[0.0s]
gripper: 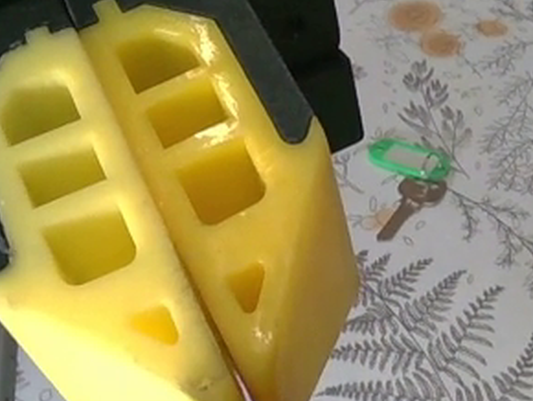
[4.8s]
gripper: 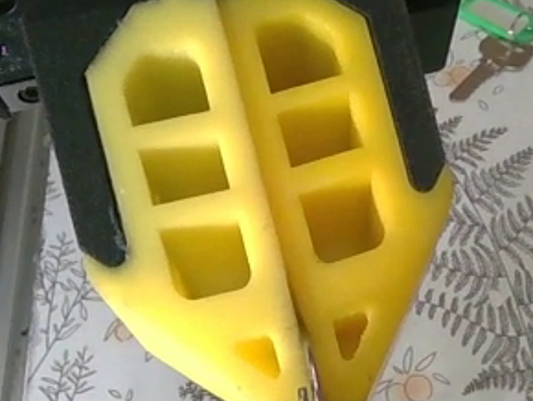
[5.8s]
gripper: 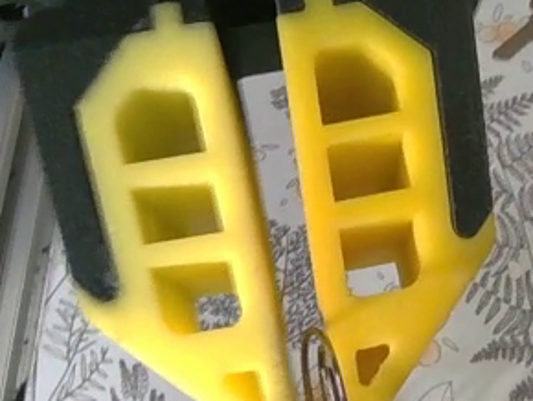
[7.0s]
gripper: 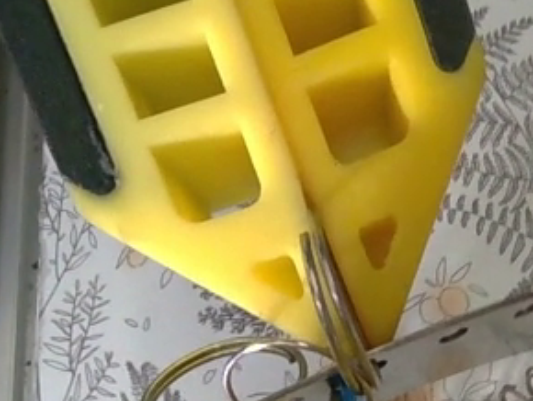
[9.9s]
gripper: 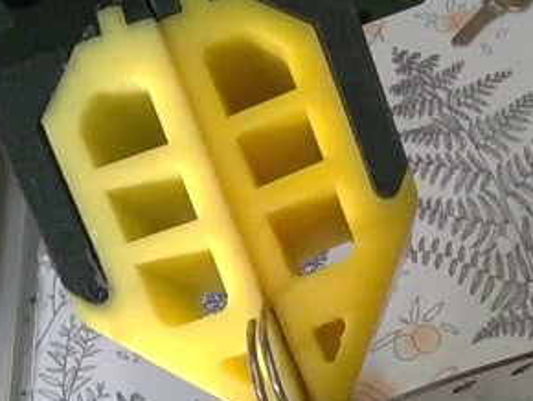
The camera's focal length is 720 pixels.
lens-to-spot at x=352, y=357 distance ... 10 cm.
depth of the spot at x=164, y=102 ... 10 cm.
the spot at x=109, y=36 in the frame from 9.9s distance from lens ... 10 cm.
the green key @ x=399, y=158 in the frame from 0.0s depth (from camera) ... 40 cm.
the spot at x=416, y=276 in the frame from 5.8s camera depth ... 10 cm.
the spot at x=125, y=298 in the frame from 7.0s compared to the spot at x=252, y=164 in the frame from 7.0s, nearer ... The spot at x=252, y=164 in the frame from 7.0s.
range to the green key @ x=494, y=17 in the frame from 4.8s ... 36 cm.
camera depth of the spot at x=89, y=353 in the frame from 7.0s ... 25 cm.
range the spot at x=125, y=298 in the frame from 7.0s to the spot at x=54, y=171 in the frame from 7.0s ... 6 cm.
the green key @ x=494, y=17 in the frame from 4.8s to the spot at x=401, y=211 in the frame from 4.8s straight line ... 29 cm.
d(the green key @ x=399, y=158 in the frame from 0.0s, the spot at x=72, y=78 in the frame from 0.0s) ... 31 cm.
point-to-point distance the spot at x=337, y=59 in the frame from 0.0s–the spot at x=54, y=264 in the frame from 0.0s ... 9 cm.
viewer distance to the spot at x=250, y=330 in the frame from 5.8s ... 10 cm.
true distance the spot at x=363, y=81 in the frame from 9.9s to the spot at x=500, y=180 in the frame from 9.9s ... 20 cm.
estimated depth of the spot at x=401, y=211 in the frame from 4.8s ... 10 cm.
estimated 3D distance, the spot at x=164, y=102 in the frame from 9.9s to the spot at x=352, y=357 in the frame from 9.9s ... 4 cm.
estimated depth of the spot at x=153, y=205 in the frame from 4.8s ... 10 cm.
